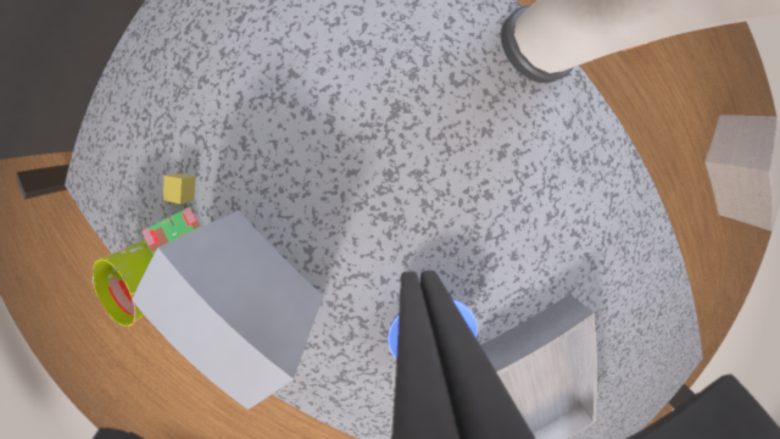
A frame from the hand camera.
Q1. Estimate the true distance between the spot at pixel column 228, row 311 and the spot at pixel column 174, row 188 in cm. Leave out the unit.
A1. 16.6

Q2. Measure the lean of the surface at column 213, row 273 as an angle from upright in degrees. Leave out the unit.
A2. 0

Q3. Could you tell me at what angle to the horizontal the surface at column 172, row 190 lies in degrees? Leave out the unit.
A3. 0

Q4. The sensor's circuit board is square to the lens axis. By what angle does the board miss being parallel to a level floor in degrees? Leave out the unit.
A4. 13

